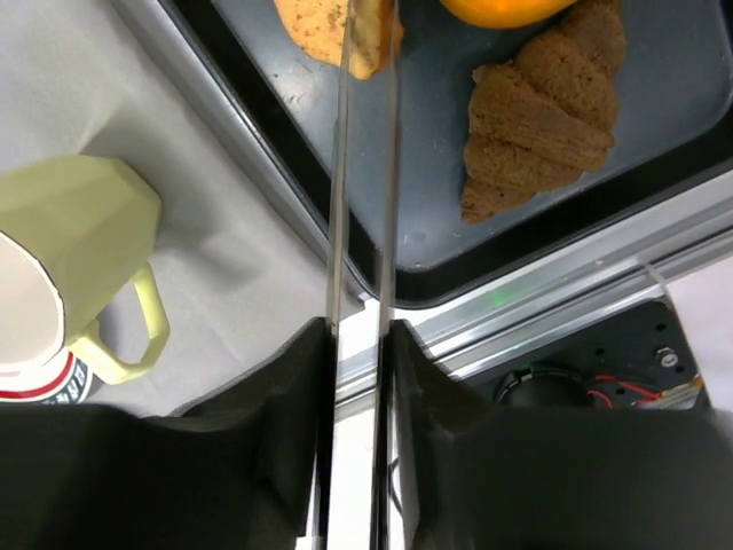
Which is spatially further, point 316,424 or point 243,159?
point 243,159

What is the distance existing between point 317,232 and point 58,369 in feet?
0.789

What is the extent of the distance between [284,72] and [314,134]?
0.117ft

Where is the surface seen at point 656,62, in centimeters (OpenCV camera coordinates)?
(14.3, -10.7, 22.6)

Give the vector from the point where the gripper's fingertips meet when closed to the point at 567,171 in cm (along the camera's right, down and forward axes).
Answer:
(9.7, -6.7, 6.5)

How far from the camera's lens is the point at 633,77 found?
0.230 meters

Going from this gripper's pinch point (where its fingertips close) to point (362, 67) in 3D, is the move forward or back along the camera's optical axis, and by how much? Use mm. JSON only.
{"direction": "forward", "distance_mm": 56}

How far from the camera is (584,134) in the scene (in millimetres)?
199

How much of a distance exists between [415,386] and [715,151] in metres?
0.242

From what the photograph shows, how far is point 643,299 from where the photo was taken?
28.9 centimetres

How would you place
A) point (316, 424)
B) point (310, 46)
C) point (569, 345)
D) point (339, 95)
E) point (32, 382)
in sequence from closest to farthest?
point (316, 424)
point (310, 46)
point (339, 95)
point (569, 345)
point (32, 382)

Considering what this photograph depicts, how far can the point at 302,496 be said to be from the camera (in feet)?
0.283

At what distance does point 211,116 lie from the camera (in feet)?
0.806

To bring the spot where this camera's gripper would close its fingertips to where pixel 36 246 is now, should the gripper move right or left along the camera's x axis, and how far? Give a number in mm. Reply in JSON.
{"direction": "left", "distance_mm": 129}

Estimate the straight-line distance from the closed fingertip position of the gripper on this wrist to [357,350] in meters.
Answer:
0.182

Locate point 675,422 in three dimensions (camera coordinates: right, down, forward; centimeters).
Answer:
(2.2, 1.1, 3.3)

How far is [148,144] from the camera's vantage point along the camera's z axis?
0.255 meters

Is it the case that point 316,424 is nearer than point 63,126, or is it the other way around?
point 316,424

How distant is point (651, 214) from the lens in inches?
9.74

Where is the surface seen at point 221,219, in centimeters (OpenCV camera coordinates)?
(-9.4, -3.2, 27.2)

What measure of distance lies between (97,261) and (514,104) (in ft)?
0.674

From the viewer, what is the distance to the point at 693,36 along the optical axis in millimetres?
220

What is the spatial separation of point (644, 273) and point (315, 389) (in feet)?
0.883

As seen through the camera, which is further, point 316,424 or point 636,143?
point 636,143

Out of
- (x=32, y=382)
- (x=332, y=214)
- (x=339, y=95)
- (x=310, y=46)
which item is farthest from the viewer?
(x=32, y=382)

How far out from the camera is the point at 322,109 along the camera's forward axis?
0.249 metres

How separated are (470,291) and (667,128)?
0.456 feet
